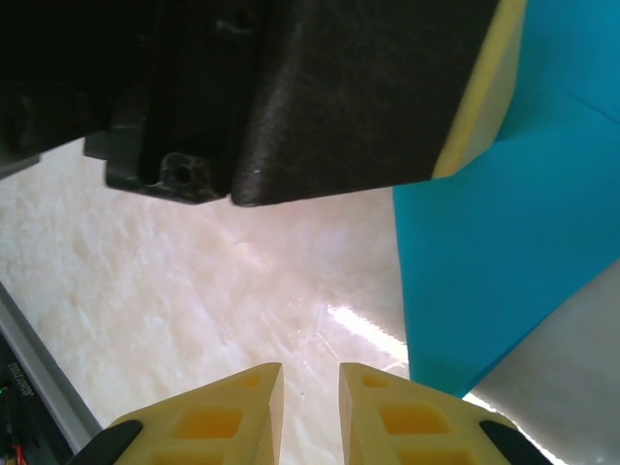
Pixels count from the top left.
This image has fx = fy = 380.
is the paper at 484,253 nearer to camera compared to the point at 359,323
yes
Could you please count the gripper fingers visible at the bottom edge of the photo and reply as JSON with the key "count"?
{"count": 2}
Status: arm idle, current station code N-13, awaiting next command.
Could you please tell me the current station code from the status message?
The current station code is N-13.
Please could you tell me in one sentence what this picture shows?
It shows a close view from a gripper over a shiny, pale surface, with a blue sheet on the right and a large dark object overhead.
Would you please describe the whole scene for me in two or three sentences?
A pale, mottled, glossy surface fills much of the view, with a bright blue sheet on the right side. A dark object with a yellow part at its end juts in from the top, and yellow gripper fingers reach in from the bottom. A grey edge with something dark beyond it can be seen in the lower left corner.
